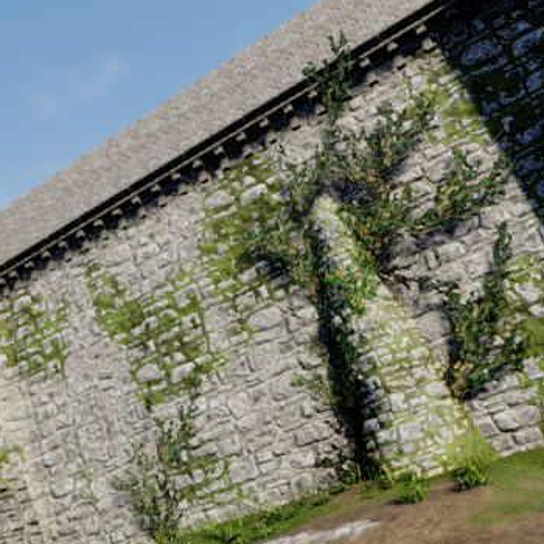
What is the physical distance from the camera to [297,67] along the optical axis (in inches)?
712

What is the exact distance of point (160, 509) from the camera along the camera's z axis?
57.7 ft

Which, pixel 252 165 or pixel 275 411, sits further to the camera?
pixel 252 165

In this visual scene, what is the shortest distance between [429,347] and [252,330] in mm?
5980

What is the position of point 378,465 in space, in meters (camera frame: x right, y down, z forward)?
(3.03, 5.56, 14.01)

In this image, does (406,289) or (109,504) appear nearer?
(406,289)

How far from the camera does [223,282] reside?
1826 cm

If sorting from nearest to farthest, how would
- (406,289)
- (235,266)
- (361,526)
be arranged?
(361,526) < (406,289) < (235,266)

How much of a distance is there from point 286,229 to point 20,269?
41.7 ft

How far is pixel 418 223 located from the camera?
15593 mm

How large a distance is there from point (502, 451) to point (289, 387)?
6.61 meters

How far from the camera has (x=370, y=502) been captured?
12.4 m

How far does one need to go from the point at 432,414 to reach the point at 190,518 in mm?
9313

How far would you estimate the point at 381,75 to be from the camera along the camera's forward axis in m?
17.4

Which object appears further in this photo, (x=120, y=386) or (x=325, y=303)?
(x=120, y=386)

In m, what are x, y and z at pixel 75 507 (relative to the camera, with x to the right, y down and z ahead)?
(-7.70, 9.23, 18.96)

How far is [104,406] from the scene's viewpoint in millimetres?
19257

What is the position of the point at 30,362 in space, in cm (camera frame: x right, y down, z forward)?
(-1039, 394, 2108)

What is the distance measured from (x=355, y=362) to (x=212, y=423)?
5881mm

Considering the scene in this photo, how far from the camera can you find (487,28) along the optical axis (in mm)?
16317

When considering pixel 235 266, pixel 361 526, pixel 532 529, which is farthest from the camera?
pixel 235 266

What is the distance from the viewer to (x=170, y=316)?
61.9ft

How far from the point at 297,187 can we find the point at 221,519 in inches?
462
